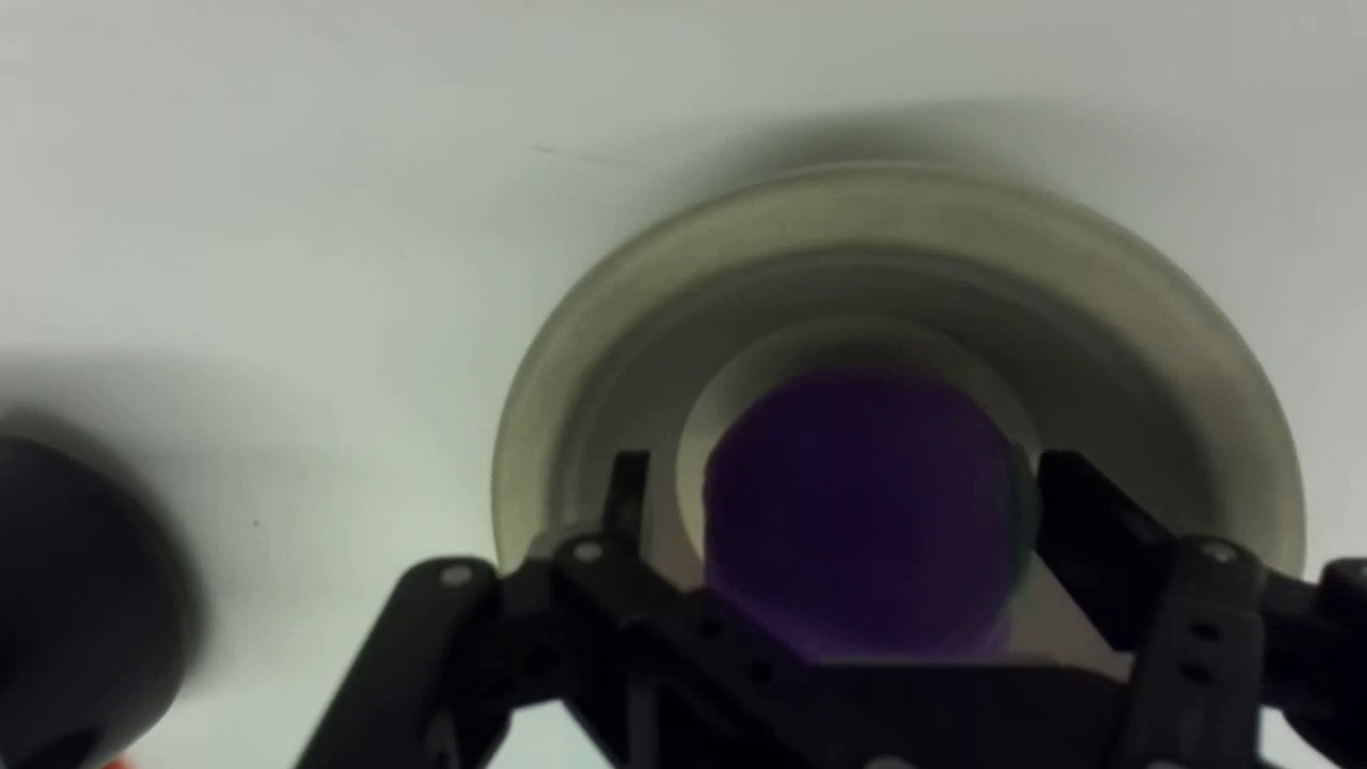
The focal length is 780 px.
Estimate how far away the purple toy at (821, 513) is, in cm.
14.9
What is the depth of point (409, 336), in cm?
20.7
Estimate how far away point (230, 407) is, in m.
0.226
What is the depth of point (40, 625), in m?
0.199
